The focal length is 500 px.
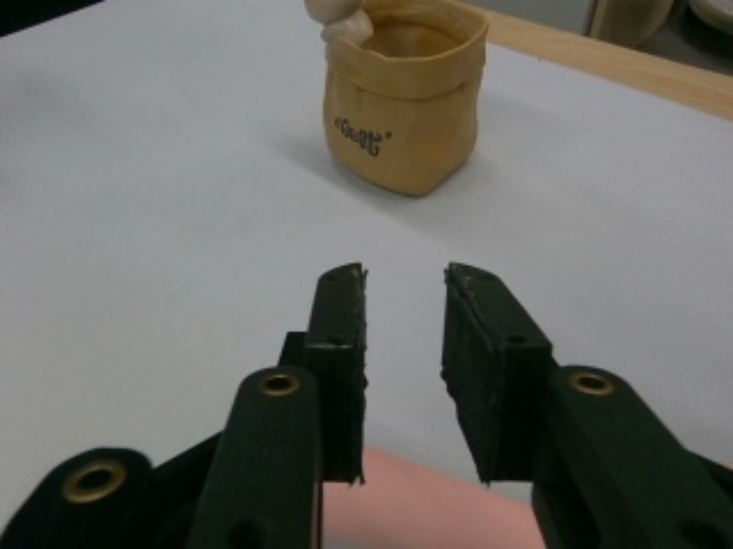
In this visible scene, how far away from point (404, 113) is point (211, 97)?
7.29 inches

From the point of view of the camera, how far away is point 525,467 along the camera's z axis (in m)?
0.08

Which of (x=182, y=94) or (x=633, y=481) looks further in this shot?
(x=182, y=94)

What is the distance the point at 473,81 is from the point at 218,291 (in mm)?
155

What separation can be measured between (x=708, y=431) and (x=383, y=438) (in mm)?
114

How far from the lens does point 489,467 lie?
80 millimetres

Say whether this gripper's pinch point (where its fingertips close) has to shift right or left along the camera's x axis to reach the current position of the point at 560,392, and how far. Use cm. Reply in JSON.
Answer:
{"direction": "right", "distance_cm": 1.9}

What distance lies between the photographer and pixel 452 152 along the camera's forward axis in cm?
25.6

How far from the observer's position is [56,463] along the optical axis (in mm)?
181

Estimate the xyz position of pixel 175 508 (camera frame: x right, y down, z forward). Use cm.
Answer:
(-2.5, 3.1, 6.5)

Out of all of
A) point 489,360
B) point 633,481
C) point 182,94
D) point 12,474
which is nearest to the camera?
point 633,481

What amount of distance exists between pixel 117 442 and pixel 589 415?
0.18 m

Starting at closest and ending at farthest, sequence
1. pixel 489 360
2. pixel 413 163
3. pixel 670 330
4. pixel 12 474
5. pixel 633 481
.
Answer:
pixel 633 481
pixel 489 360
pixel 12 474
pixel 670 330
pixel 413 163

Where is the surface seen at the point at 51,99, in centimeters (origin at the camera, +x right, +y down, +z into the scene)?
(-23.6, -13.1, 36.7)

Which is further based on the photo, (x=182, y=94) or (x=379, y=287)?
(x=182, y=94)

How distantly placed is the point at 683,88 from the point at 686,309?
0.23 metres

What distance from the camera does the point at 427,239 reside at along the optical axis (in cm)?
24.6

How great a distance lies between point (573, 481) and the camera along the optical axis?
0.220 ft

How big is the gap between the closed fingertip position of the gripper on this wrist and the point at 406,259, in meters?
0.13

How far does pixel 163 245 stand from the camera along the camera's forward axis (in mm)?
255

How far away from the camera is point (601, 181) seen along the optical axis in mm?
267

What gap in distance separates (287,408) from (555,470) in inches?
1.54

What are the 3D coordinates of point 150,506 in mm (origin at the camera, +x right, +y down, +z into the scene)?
(-26, 28, 60)

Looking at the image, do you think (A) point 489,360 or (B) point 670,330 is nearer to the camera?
(A) point 489,360

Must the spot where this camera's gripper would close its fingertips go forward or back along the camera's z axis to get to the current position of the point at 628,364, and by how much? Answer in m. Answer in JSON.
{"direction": "forward", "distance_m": 0.081}

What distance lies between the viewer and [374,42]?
0.26 meters

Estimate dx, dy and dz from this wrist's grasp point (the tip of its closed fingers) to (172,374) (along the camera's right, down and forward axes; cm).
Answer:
(-8.7, 3.5, 9.1)
